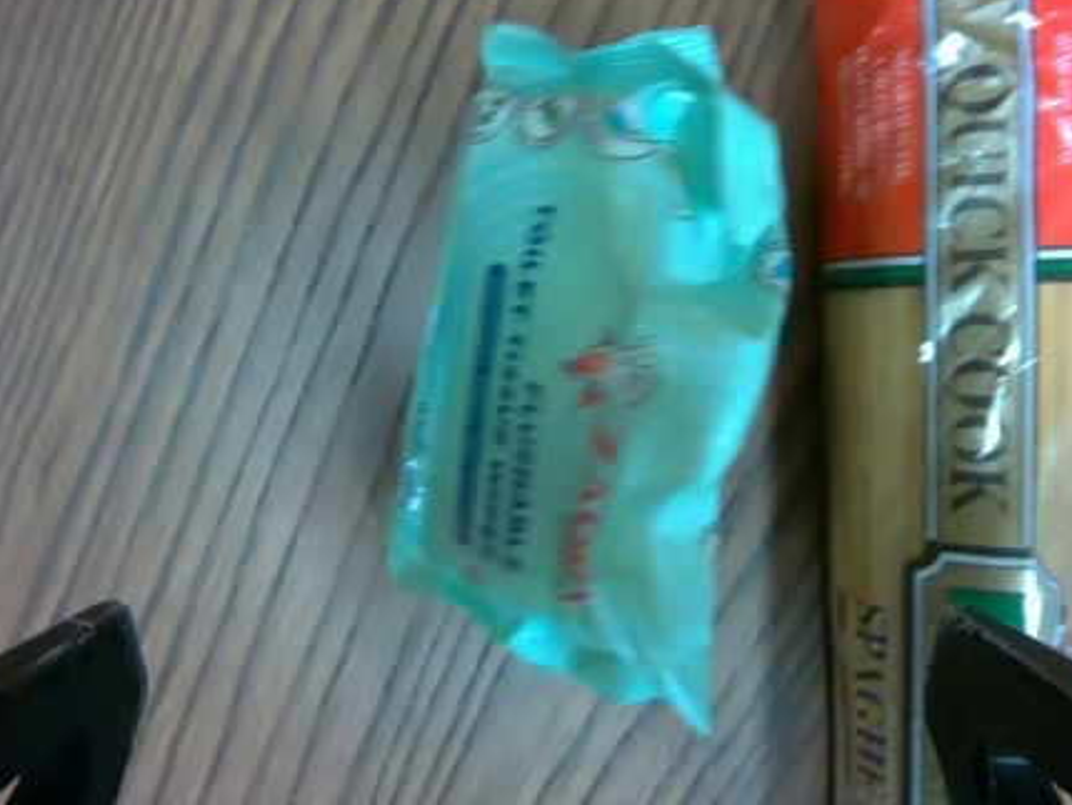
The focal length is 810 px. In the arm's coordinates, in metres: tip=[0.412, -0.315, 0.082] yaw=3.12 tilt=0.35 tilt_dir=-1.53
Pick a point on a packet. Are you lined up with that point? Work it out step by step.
Packet: pixel (618, 263)
Where the gripper would land: (534, 548)
Gap right in the image: about 0.013 m
Gap up in the image: about 0.045 m
Image right, in the arm's axes = (cos(yaw), sin(yaw)) = (cos(3.12), sin(3.12)) = (-1.000, 0.022)
Image up, in the arm's axes = (-sin(yaw), cos(yaw)) = (-0.022, -1.000)
Move = gap right * image right + gap up * image up = 0.013 * (-1.000, 0.022) + 0.045 * (-0.022, -1.000) = (-0.014, -0.045) m
Target = tip + move = (0.412, -0.315) + (-0.014, -0.045) = (0.398, -0.360) m
Distance to move = sqrt((-0.014)^2 + (-0.045)^2) = 0.047 m
Lined up (within 0.02 m)? 0.047 >= 0.02, so no
